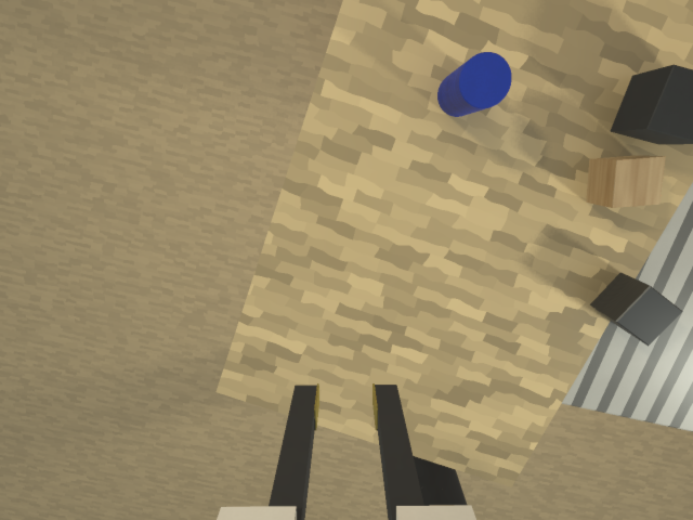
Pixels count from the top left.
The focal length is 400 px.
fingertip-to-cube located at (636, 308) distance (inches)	8.6
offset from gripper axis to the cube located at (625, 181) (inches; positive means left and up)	[-6.8, +3.1]
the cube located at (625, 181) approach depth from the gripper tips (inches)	4.1
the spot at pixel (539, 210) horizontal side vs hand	right
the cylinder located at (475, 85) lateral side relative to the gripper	right
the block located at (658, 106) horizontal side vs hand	right
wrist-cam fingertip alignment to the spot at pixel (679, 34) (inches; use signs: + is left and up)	[-8.3, +6.6]
